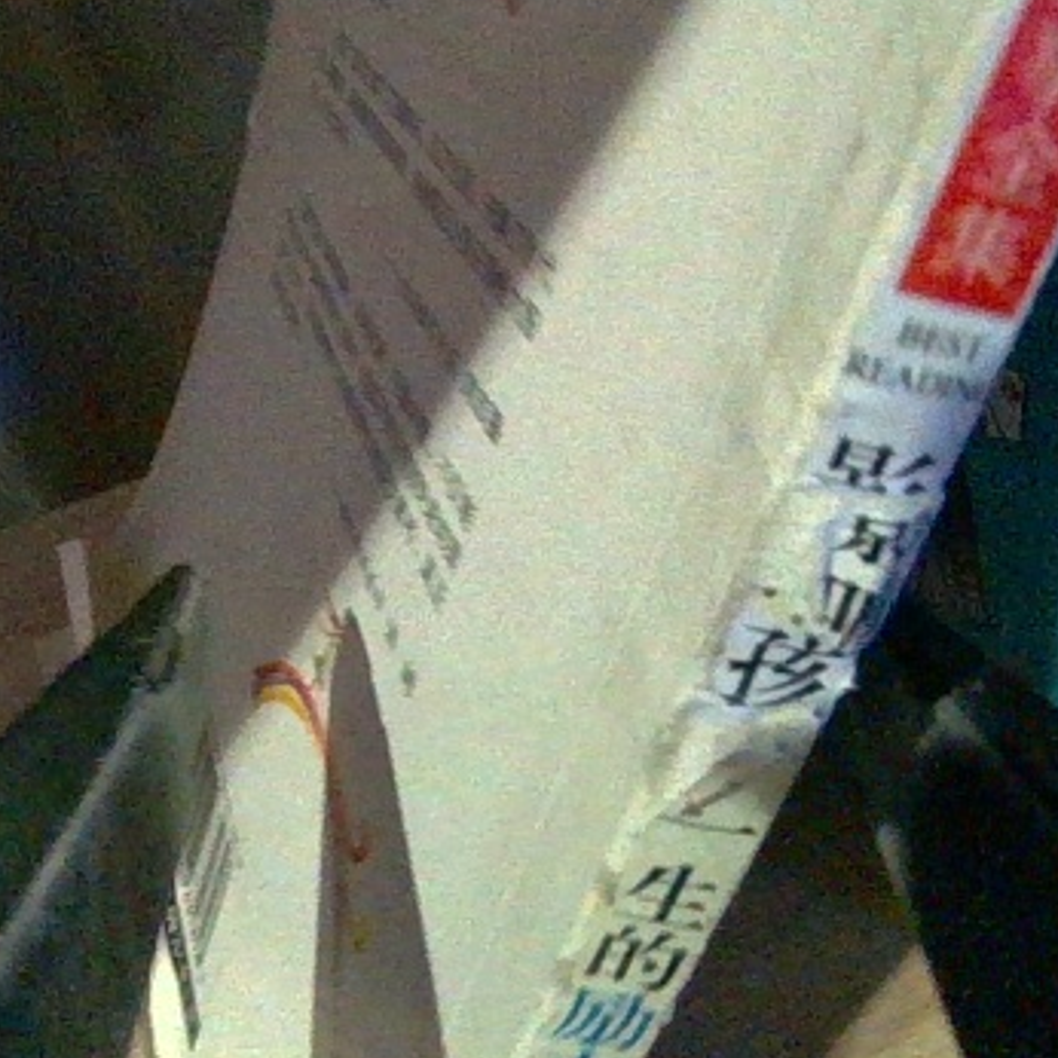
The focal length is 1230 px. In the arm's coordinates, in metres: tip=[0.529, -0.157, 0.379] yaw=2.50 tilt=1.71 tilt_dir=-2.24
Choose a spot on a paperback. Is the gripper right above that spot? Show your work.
Paperback: at (655, 221)
Going straight down, the gripper lands at: (515, 616)
Error right in the picture: about 0.015 m
Error up in the picture: about -0.004 m
Picture right, in the arm's axes = (cos(yaw), sin(yaw)) = (cos(2.50), sin(2.50)) = (-0.801, 0.598)
Picture up, in the arm's axes = (-sin(yaw), cos(yaw)) = (-0.598, -0.801)
Move = error right * picture right + error up * picture up = 0.015 * (-0.801, 0.598) + (-0.004) * (-0.598, -0.801) = (-0.010, 0.012) m
Goal = tip + move = (0.529, -0.157) + (-0.010, 0.012) = (0.519, -0.145) m
Distance to move = sqrt((-0.010)^2 + 0.012^2) = 0.016 m
Lined up (within 0.02 m)? 0.016 < 0.02, so yes
